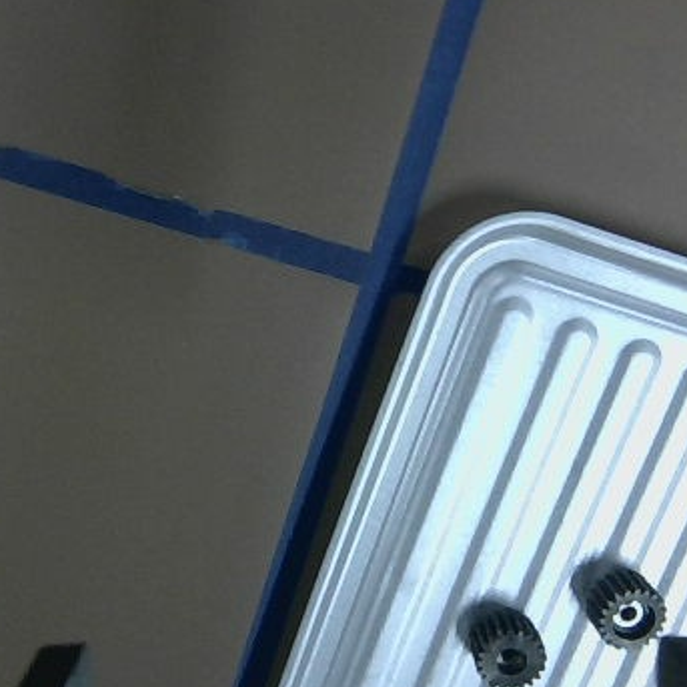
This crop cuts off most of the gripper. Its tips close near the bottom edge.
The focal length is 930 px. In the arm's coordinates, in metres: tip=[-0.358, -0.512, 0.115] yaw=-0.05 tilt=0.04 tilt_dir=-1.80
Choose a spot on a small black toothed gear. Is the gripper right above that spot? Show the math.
Small black toothed gear: pixel (505, 645)
Going straight down, the gripper lands at: (340, 451)
Error right in the picture ~ 0.050 m
Error up in the picture ~ -0.062 m
Picture right, in the arm's axes = (cos(yaw), sin(yaw)) = (cos(-0.05), sin(-0.05)) = (0.999, -0.050)
Picture up, in the arm's axes = (-sin(yaw), cos(yaw)) = (0.050, 0.999)
Move = error right * picture right + error up * picture up = 0.050 * (0.999, -0.050) + (-0.062) * (0.050, 0.999) = (0.047, -0.064) m
Goal = tip + move = (-0.358, -0.512) + (0.047, -0.064) = (-0.311, -0.576) m
Length of the move = sqrt(0.047**2 + (-0.064)**2) = 0.079 m
Lined up (within 0.02 m)? 0.079 >= 0.02, so no
